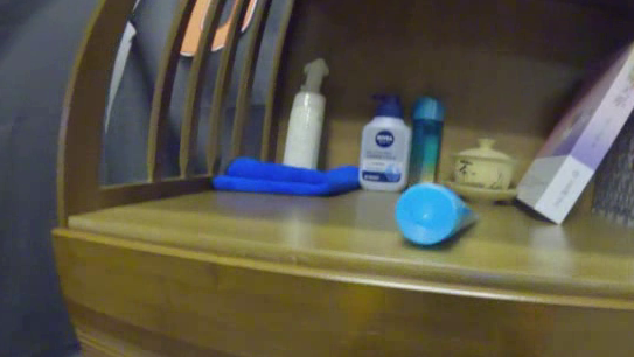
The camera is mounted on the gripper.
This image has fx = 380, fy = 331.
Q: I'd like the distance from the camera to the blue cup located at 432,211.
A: Estimated at 15.9 cm.
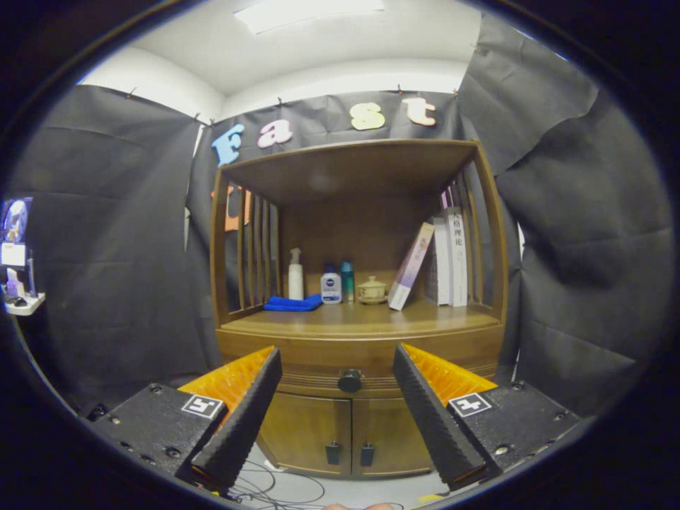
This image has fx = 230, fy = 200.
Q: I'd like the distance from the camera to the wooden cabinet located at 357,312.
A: Estimated at 52.8 cm.
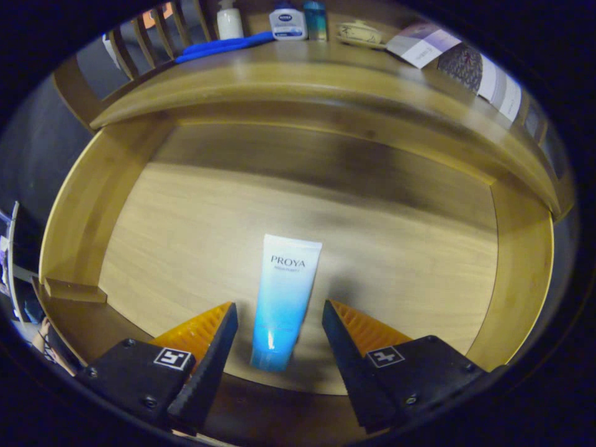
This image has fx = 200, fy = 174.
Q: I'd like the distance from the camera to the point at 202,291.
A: Estimated at 16.8 cm.
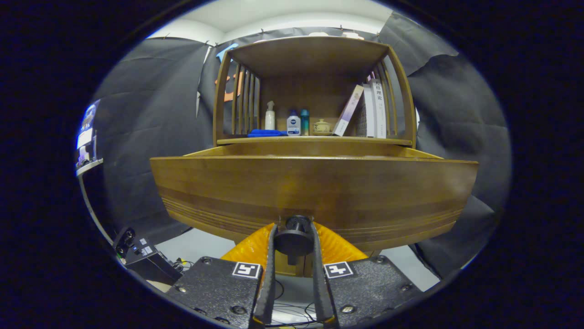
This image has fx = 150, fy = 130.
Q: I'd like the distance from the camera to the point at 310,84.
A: Estimated at 60.7 cm.
